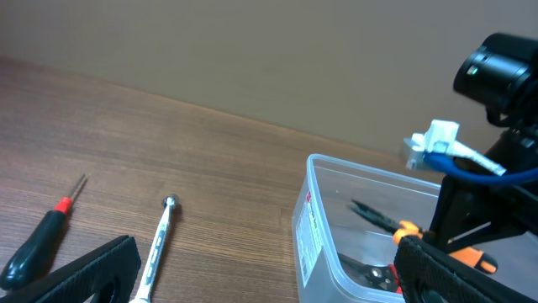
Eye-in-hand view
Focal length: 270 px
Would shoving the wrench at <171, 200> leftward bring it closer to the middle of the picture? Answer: no
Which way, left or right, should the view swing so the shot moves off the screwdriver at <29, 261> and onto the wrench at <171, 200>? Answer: right
